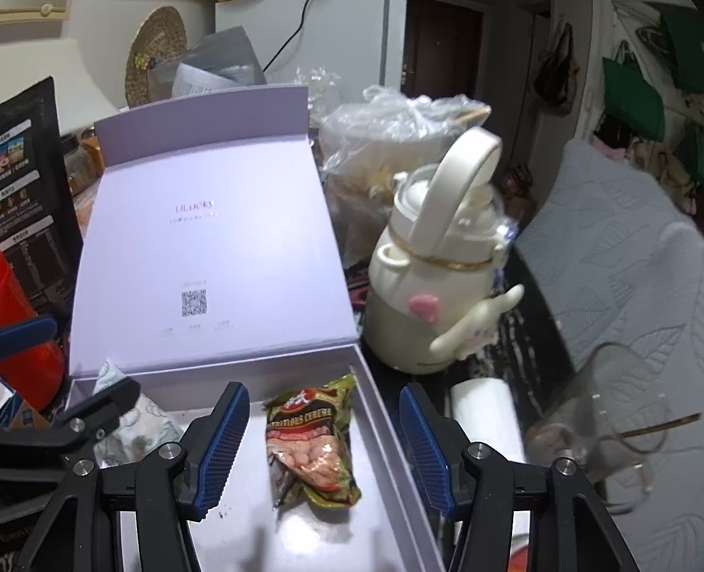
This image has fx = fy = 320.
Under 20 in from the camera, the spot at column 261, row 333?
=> yes
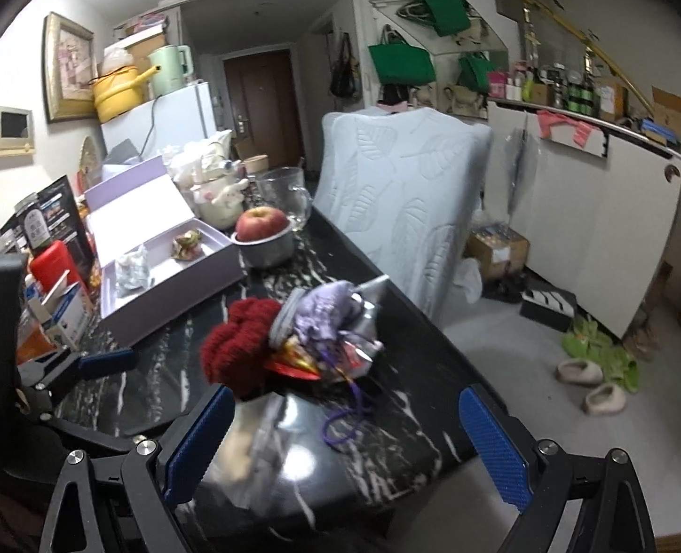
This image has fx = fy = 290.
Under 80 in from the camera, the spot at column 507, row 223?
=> yes
